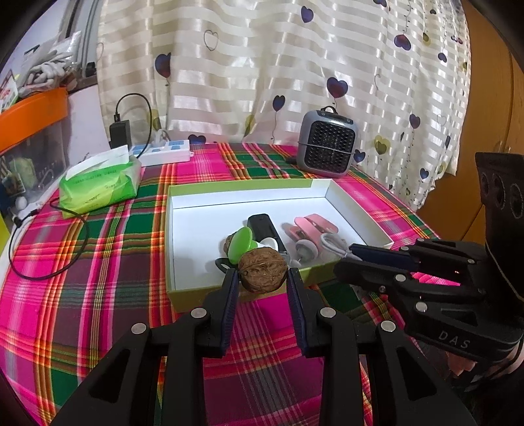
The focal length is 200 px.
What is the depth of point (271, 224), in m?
0.221
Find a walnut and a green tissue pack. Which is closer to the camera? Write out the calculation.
Walnut: pixel (262, 269), depth ≈ 11.2 cm
Green tissue pack: pixel (110, 179), depth ≈ 22.4 cm
Compare the depths: 11.2 < 22.4
Closer to the camera: walnut
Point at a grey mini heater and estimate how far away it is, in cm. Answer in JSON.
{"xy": [328, 135], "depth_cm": 35.0}
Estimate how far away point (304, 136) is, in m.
0.364
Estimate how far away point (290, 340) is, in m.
0.141
